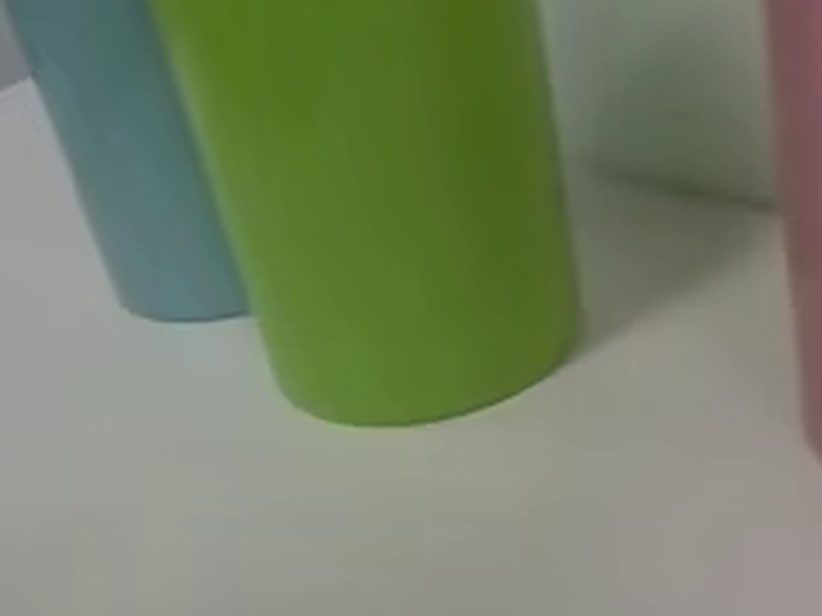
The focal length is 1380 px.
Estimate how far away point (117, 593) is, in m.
0.543
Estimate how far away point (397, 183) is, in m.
0.541
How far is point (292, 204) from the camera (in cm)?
55.3
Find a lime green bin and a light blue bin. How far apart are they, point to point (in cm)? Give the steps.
Lime green bin: pixel (362, 75), depth: about 51.5 cm
Light blue bin: pixel (78, 5), depth: about 63.2 cm
Difference across the image: about 15.2 cm
Depth difference = 63.2 - 51.5 = 11.7 cm
Distance = sqrt(difference across the image^2 + depth difference^2) = sqrt(15.2^2 + 11.7^2) = 19.2 cm
